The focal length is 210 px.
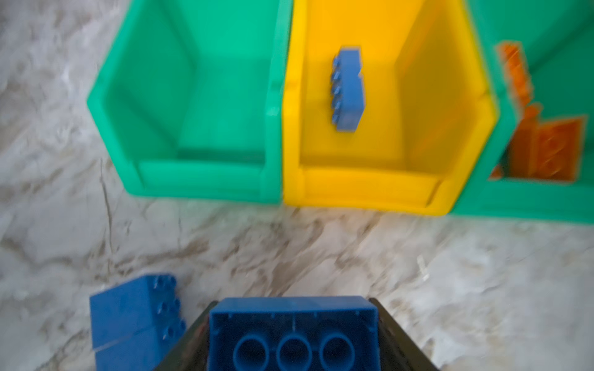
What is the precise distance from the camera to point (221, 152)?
19.4 cm

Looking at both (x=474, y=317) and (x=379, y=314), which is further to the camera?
(x=474, y=317)

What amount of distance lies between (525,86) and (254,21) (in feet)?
0.837

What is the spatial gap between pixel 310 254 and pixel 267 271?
0.036m

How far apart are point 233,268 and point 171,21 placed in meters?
0.204

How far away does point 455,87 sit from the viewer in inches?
5.56

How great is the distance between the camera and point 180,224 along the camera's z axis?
0.173m

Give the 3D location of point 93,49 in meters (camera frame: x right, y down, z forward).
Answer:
(-0.222, -0.150, 0.231)

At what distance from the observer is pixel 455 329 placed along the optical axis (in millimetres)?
152

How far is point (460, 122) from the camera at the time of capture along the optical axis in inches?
5.24

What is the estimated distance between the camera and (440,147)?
0.150m

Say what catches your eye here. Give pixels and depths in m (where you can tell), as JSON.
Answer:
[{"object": "yellow bin", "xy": [370, 192], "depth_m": 0.145}, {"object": "blue brick", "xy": [293, 334]}]

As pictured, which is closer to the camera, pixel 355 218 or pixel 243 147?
pixel 355 218

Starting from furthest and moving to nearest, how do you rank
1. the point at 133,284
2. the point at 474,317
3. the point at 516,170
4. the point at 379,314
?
the point at 516,170, the point at 474,317, the point at 133,284, the point at 379,314

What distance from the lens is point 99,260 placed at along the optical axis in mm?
165

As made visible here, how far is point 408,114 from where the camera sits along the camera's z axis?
197mm

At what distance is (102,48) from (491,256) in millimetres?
428

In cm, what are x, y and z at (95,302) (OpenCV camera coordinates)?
(-12.3, 6.4, 12.9)
